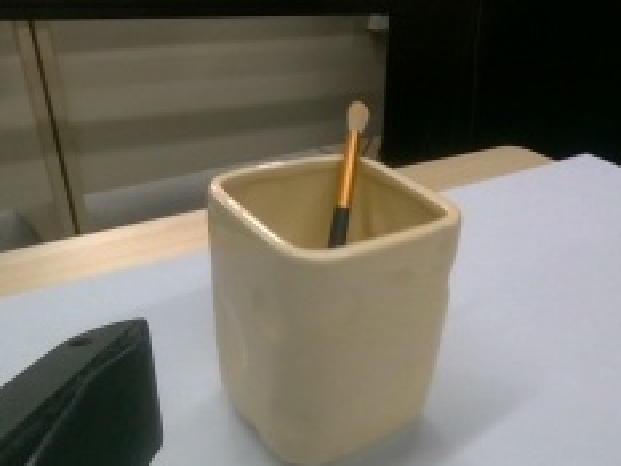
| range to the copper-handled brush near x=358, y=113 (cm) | 26.1 |
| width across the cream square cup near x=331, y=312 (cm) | 9.6 |
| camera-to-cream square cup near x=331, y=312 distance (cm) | 19.9 |
